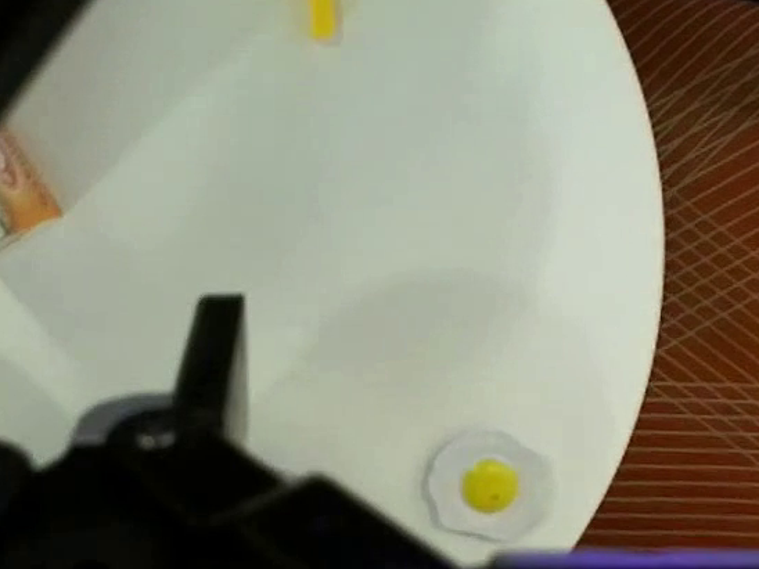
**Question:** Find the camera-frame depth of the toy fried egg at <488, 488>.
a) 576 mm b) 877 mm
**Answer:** a) 576 mm

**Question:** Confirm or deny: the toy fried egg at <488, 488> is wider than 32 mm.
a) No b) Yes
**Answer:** b) Yes

